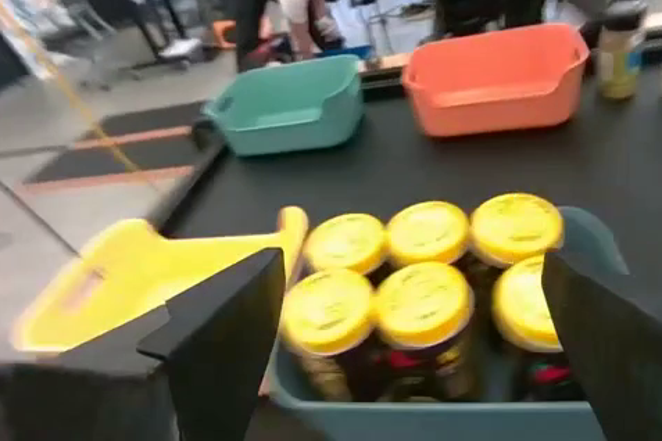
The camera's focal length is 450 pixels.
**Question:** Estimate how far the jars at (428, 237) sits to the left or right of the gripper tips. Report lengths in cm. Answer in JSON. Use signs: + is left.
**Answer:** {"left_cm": -2.2}

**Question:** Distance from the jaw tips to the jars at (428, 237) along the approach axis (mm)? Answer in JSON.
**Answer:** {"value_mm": 147}

